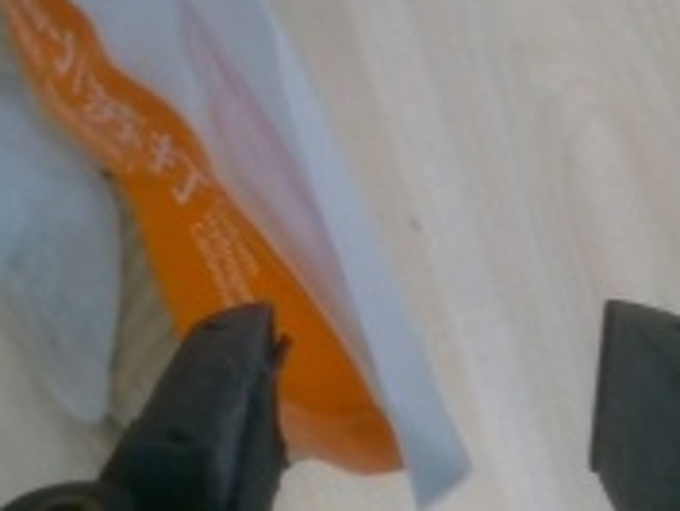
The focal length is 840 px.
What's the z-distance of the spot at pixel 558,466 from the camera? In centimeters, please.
About 25.0 centimeters
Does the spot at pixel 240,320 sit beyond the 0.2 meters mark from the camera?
No
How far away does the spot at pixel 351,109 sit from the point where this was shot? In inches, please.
About 11.1 inches
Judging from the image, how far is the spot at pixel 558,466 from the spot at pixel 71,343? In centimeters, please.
About 14.8 centimeters
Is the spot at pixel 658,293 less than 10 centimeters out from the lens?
No
